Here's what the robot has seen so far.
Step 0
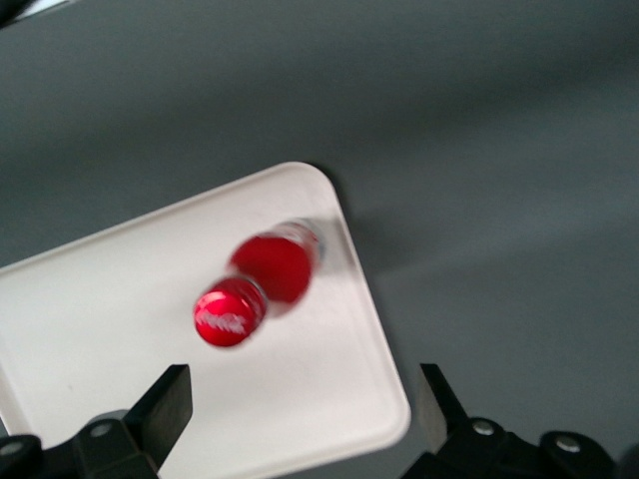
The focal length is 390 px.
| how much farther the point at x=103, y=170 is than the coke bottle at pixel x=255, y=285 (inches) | 6 |
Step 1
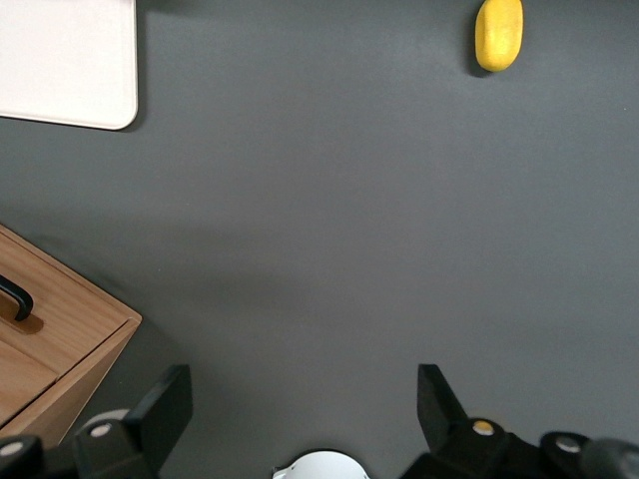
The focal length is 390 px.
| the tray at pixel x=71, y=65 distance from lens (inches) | 19 |
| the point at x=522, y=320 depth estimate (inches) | 23 |
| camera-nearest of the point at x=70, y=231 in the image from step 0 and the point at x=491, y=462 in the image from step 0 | point at x=491, y=462 in the image from step 0 |
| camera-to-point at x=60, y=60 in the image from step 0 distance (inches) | 13 |
